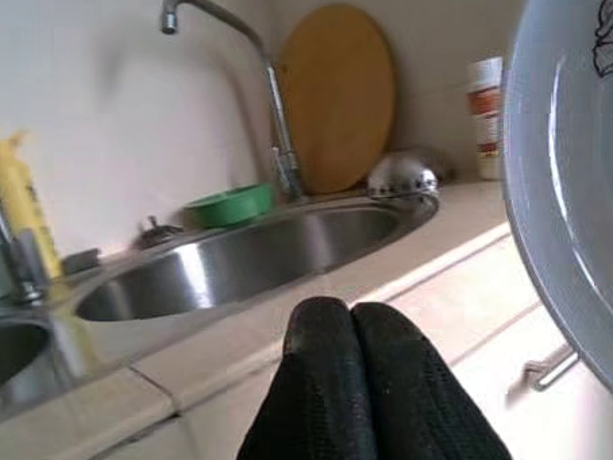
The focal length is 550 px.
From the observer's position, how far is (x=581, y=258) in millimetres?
156

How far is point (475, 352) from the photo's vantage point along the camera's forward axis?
413 millimetres

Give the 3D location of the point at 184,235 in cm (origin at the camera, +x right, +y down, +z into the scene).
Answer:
(-18.4, 0.9, 82.6)

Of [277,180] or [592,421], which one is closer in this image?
[592,421]

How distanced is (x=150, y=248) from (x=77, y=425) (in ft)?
1.809

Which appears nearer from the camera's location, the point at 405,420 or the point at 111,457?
the point at 405,420

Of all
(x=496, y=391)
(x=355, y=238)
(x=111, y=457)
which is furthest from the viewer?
(x=355, y=238)

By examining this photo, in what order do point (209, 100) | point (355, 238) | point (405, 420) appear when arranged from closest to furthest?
point (405, 420), point (355, 238), point (209, 100)

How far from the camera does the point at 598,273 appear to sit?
153mm

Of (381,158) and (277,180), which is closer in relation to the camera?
(381,158)

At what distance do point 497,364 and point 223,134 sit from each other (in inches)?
25.00

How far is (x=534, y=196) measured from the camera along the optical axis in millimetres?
161

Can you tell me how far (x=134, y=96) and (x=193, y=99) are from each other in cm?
9.5

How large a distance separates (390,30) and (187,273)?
44.7cm

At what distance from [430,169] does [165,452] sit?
53.8cm

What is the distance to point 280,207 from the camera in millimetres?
876

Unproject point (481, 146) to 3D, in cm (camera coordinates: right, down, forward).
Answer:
(20.4, -9.7, 64.1)

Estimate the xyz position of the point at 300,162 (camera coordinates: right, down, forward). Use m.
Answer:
(-0.011, -0.113, 0.929)

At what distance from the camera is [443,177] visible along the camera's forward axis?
28.12 inches

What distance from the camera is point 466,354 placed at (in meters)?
0.405

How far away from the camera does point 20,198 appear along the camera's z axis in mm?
707

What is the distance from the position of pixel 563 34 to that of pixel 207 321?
289 millimetres

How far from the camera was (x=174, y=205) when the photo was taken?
87.7 cm
